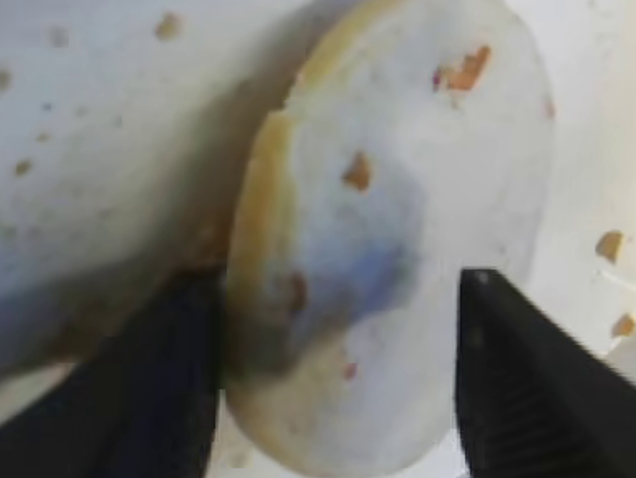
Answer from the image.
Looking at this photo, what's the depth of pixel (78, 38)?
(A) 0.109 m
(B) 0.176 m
A
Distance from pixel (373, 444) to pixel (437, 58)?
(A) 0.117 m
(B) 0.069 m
B
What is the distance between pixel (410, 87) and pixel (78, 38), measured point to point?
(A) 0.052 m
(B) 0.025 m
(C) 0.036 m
A
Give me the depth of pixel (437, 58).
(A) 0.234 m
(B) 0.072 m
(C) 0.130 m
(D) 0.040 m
C
